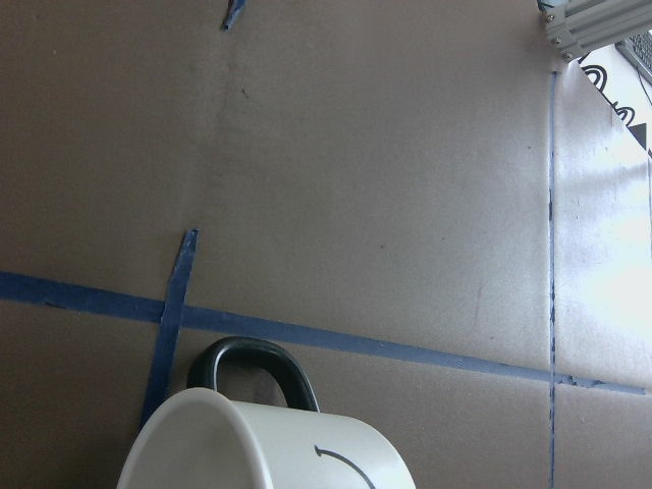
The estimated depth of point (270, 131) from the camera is 10 inches.
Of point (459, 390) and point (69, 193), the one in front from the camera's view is point (69, 193).
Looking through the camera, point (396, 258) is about 13 inches away.
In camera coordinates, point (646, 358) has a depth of 27 inches.
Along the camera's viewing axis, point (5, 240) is 7 inches out.
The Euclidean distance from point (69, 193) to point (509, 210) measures 15 inches.
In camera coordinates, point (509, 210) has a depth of 17 inches.
